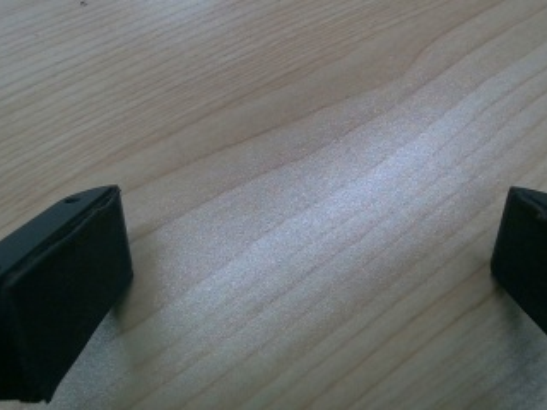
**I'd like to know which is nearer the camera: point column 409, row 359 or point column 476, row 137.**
point column 409, row 359

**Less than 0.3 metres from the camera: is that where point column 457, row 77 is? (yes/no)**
yes

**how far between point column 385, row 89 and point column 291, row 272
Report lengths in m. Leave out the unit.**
0.066

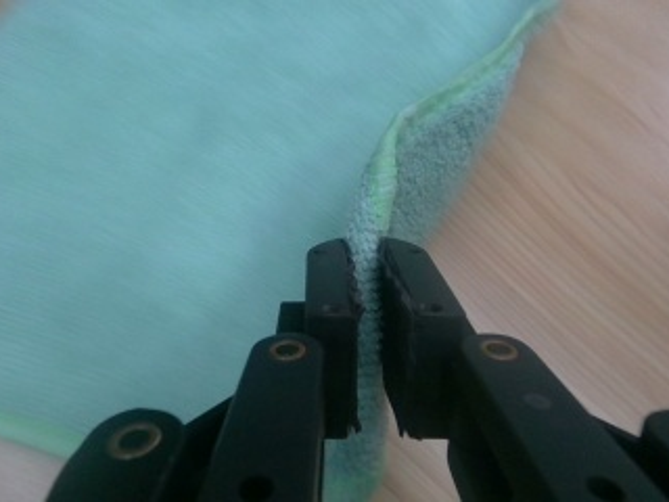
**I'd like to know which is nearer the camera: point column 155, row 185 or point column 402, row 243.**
point column 402, row 243

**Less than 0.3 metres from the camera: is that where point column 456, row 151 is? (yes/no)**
yes

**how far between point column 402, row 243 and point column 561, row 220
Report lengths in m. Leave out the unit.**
0.091

